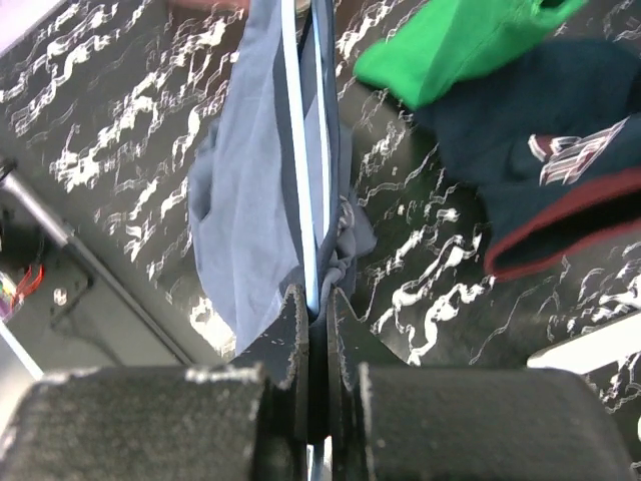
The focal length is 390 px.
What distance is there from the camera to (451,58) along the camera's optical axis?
0.34 m

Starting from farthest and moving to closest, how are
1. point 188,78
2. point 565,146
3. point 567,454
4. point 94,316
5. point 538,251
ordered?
point 188,78 → point 94,316 → point 565,146 → point 538,251 → point 567,454

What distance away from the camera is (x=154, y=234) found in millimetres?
475

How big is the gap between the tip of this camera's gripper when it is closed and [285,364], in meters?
0.07

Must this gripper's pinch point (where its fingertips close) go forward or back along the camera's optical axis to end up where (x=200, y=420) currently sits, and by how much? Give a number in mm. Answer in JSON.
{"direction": "back", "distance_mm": 116}

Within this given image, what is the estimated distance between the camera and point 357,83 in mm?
495

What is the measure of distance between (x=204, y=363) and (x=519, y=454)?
44.4 cm

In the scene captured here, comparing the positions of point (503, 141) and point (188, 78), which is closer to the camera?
point (503, 141)

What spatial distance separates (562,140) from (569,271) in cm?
13.7

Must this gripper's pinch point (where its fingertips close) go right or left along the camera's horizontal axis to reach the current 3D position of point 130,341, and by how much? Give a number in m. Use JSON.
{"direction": "left", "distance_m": 0.219}

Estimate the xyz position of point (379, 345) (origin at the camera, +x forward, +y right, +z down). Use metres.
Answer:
(0.090, 0.013, 0.023)

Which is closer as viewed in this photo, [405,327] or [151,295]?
[405,327]

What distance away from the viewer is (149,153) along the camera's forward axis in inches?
19.80

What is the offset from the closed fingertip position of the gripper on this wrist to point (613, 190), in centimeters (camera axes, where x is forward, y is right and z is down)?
(5.1, 15.1, -4.7)

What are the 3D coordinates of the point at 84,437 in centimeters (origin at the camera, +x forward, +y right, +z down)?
(3.1, -1.9, 1.5)

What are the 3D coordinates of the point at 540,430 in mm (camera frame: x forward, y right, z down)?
(31, 17, 15)

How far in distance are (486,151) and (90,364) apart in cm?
49.6

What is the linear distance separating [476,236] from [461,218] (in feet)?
0.09

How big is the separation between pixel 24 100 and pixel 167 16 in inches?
9.19

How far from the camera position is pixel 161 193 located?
0.49 metres

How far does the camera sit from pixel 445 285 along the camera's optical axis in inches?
16.66

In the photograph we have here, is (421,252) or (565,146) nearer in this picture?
(565,146)

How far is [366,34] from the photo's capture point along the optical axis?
0.51 metres

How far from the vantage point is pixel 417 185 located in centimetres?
45.4

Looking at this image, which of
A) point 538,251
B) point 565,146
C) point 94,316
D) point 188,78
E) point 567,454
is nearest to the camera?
point 567,454

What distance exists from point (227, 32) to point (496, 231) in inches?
17.48

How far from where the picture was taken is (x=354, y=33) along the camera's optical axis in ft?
1.69
